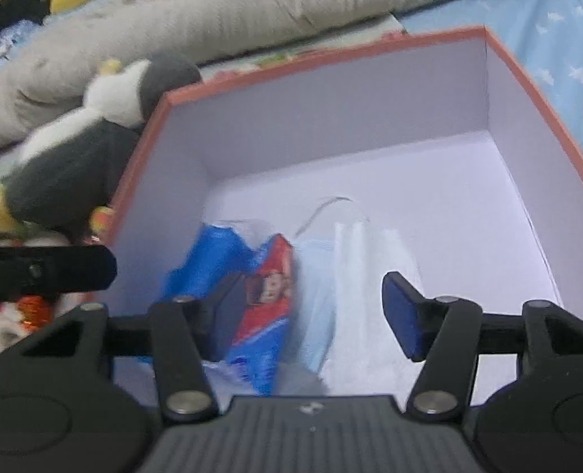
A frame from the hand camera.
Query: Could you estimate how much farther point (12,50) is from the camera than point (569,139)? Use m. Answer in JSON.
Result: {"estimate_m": 1.079}
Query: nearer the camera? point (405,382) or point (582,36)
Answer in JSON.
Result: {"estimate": "point (405,382)"}
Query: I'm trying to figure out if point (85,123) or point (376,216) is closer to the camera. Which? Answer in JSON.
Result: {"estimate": "point (376,216)"}
